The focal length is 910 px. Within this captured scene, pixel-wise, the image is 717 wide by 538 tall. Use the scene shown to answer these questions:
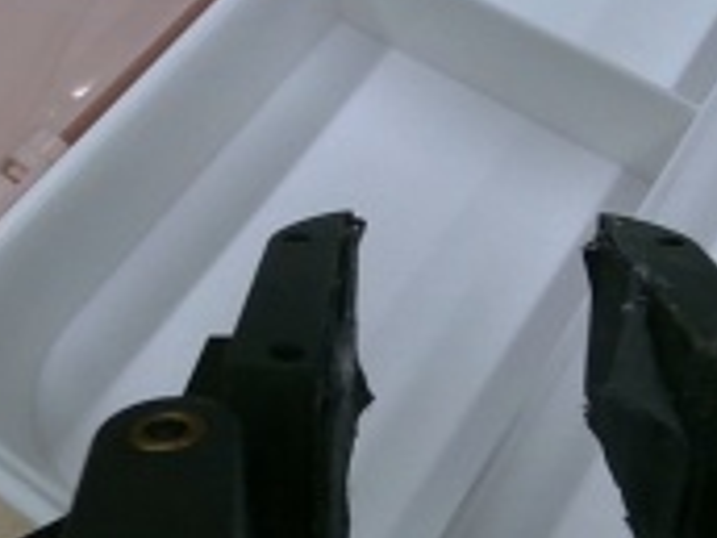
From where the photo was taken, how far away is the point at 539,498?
145 millimetres

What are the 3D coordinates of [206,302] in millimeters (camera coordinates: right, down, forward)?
(-27, 6, 161)

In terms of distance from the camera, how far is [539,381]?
0.502 ft

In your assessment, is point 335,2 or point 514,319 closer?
point 514,319

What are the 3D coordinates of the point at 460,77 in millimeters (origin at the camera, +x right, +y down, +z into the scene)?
(20, -38, 179)

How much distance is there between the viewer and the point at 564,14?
7.48 inches

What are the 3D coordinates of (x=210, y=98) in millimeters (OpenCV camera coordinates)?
(-26, -31, 163)

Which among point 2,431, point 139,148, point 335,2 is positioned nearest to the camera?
point 2,431

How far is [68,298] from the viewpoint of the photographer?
0.155 m

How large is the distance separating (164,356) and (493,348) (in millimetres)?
57

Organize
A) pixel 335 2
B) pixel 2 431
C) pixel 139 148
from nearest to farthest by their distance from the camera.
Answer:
pixel 2 431 → pixel 139 148 → pixel 335 2

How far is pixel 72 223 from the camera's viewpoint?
0.148 metres

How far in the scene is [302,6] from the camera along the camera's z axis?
173 mm

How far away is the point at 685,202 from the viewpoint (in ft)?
0.554

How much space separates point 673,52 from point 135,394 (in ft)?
0.414

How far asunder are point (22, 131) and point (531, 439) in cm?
12.0

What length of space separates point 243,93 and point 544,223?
6.1 centimetres

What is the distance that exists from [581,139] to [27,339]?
106 mm

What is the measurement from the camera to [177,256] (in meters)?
0.164

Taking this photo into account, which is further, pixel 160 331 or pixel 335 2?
pixel 335 2

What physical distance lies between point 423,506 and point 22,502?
6.0cm

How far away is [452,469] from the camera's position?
0.148 m
